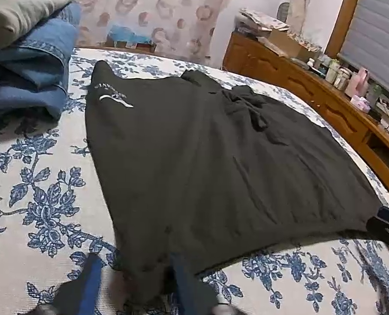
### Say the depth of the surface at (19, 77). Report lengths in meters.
Roughly 0.158m

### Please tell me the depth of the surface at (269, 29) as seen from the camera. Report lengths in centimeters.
Roughly 183.5cm

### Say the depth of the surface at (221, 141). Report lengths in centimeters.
Roughly 23.1cm

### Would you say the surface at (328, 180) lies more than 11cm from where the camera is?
Yes

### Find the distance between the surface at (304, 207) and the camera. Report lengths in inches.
Roughly 8.2in

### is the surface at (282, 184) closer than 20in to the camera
Yes

